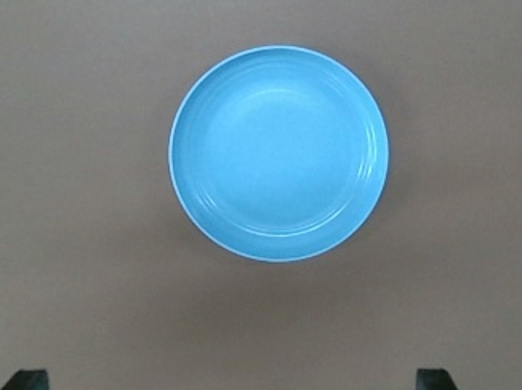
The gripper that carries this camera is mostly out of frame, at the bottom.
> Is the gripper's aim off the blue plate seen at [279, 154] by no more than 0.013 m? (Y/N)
N
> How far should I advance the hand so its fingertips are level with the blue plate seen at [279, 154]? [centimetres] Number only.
41
